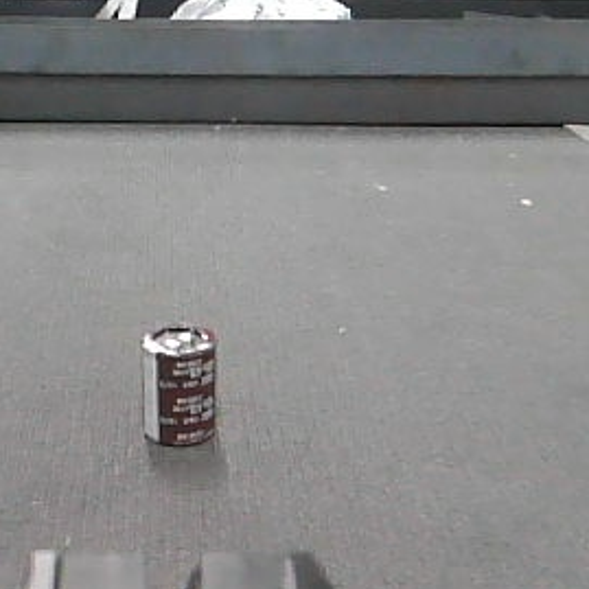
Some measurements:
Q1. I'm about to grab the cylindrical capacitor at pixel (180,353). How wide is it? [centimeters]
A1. It measures about 2.8cm.

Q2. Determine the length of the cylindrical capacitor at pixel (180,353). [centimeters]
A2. close to 4.8cm

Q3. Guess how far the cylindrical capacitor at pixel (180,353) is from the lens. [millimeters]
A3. It's 419mm away.

